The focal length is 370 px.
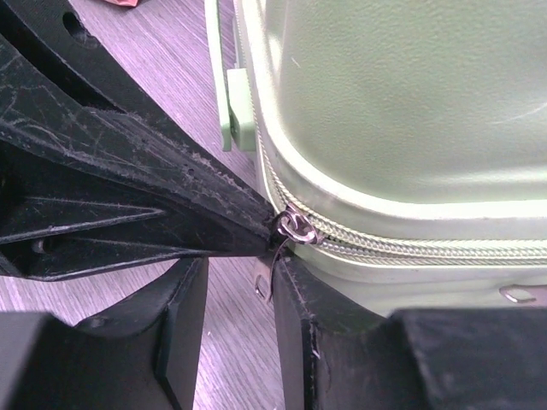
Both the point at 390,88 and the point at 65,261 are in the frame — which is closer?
the point at 390,88

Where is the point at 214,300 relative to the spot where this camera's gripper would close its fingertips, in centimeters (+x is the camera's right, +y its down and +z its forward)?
(-2.3, 4.1, 8.5)

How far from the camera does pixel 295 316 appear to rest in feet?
0.270

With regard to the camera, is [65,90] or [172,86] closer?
[65,90]

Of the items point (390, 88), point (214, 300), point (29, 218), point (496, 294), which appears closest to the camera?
point (390, 88)

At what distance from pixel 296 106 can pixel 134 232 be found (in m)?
0.064

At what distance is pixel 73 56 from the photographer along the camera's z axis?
85 millimetres

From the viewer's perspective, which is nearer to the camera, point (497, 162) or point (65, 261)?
point (497, 162)

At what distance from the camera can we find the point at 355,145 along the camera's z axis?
89 mm

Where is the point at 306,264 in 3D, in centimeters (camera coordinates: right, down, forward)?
(1.1, 2.0, 12.8)

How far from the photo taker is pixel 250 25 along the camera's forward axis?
5.30 inches

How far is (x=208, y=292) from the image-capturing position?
236 mm

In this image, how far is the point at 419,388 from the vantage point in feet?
0.109

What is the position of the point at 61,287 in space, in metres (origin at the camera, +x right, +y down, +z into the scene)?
(-0.141, 0.055, 0.234)

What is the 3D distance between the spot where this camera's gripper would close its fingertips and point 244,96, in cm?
9.1

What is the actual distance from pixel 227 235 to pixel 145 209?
0.087 feet

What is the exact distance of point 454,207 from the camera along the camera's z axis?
99 mm

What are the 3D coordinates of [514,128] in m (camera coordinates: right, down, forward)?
(0.049, -0.016, 0.079)

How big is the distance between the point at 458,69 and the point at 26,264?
0.407 feet

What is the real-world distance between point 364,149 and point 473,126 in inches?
0.88

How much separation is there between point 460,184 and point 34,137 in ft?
0.317

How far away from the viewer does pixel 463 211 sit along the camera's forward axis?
0.323ft

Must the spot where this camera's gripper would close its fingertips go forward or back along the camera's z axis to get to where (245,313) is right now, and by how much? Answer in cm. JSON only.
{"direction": "forward", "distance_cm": 8.1}

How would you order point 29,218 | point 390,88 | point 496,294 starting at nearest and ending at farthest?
1. point 390,88
2. point 29,218
3. point 496,294

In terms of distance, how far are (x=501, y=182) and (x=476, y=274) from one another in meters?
0.040

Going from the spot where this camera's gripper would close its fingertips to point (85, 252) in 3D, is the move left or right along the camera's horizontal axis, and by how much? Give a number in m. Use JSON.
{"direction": "left", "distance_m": 0.048}

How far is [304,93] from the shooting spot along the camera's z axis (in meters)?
0.087
